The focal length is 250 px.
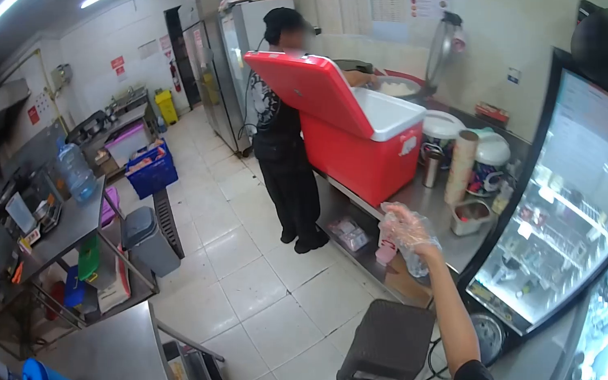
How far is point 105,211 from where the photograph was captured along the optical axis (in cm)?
192.2

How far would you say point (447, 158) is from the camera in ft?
3.483

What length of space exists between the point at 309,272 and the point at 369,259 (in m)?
0.438

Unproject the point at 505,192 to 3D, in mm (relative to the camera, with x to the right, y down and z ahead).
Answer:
(876, 16, 829)

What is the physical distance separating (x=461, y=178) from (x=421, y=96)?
1.760 ft

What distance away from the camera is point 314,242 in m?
1.749

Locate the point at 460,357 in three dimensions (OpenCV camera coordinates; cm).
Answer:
(26.1, 28.7, 28.8)

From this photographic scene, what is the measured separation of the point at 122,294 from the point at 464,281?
7.712ft

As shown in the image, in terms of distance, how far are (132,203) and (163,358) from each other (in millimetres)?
2480

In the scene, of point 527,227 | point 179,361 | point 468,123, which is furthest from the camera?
point 468,123

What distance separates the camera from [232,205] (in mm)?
2401

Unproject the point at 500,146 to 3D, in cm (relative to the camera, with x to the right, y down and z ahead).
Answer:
(84.6, -18.2, 82.2)

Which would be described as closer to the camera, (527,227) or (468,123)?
(527,227)

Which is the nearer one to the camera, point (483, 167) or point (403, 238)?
point (403, 238)

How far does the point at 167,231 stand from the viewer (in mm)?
2145

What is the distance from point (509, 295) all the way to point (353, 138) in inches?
50.38

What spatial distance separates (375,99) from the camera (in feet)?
3.380

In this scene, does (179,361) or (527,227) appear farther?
(179,361)

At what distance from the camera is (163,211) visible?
245.3cm

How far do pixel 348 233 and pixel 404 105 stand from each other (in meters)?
0.951

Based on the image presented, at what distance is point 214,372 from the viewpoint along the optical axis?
1.022m

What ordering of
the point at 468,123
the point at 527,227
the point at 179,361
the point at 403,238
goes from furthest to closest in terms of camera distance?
the point at 468,123 > the point at 179,361 > the point at 527,227 > the point at 403,238

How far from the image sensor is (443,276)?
37.6 cm
